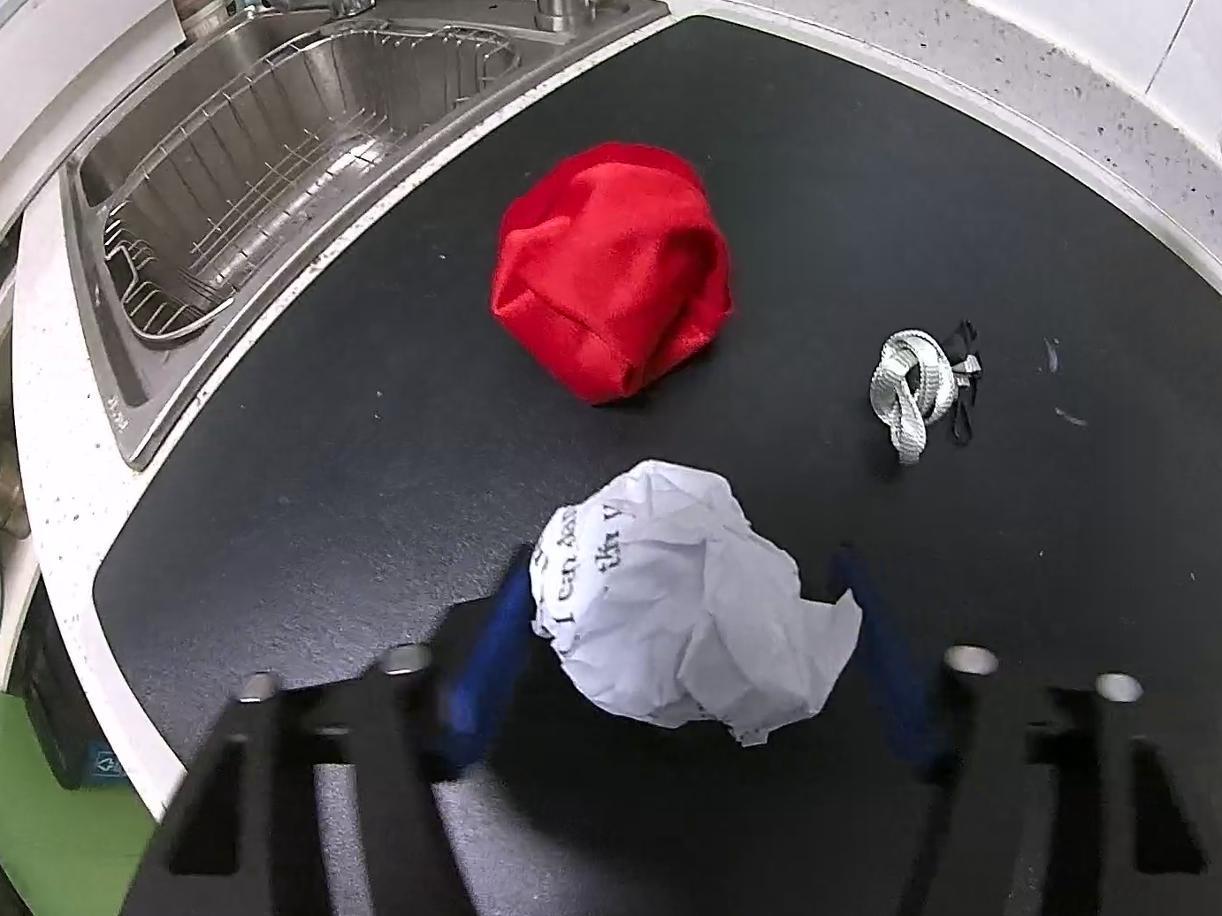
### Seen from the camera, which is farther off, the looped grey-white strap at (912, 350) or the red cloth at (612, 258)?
Of the looped grey-white strap at (912, 350) and the red cloth at (612, 258), the one with the larger depth is the looped grey-white strap.

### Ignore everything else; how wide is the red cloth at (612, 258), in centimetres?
Width-wise, the red cloth at (612, 258) comes in at 5.9 centimetres.

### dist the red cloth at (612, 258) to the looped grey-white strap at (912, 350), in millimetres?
The red cloth at (612, 258) and the looped grey-white strap at (912, 350) sit about 85 millimetres from each other.

